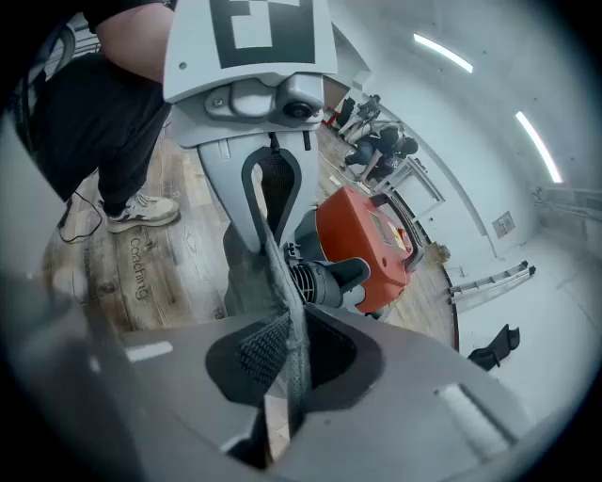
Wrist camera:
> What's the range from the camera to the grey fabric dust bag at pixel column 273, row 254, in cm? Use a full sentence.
Seen from the camera, the grey fabric dust bag at pixel column 273, row 254 lies at a depth of 12.7 centimeters.
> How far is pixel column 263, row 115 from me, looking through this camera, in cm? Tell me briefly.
Pixel column 263, row 115 is at a depth of 7.4 centimeters.
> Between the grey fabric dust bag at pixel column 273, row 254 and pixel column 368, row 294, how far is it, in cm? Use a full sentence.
In the real scene, pixel column 368, row 294 and the grey fabric dust bag at pixel column 273, row 254 are separated by 14.8 centimeters, point to point.
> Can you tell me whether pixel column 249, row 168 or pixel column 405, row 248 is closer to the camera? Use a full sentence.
Of pixel column 249, row 168 and pixel column 405, row 248, the lower depth value goes to pixel column 249, row 168.
